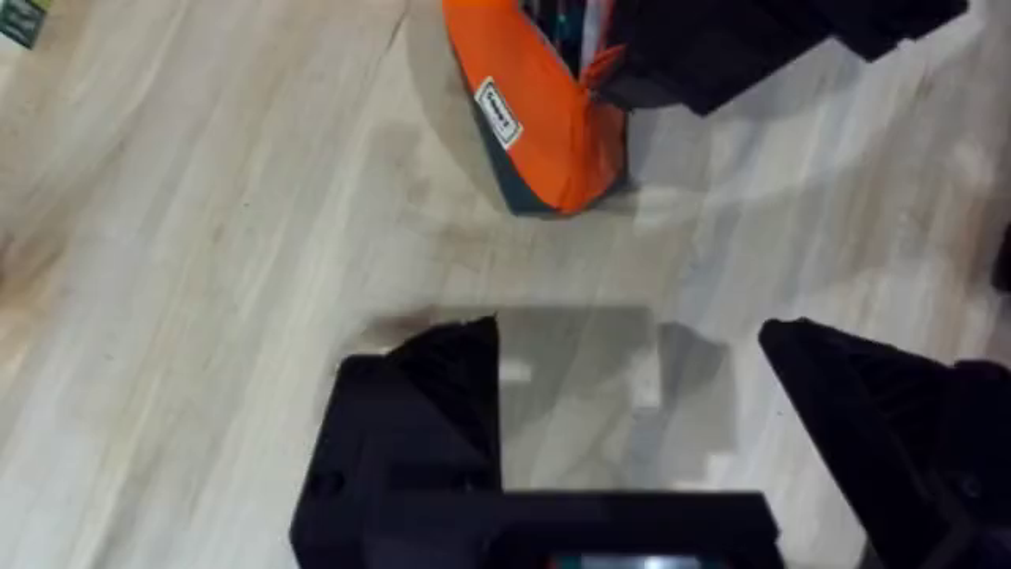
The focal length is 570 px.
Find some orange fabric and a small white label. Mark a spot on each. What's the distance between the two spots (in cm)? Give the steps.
Orange fabric: at (566, 152), depth ≈ 29.3 cm
Small white label: at (507, 127), depth ≈ 31.7 cm
Gap across the image ≈ 3.5 cm
Depth gap = 31.7 − 29.3 = 2.4 cm
Distance = √(gap across the image² + depth gap²) = √(3.5² + 2.4²) = 4.2 cm
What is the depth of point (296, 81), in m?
0.379
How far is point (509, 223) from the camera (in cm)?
36.6
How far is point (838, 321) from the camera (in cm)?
35.5
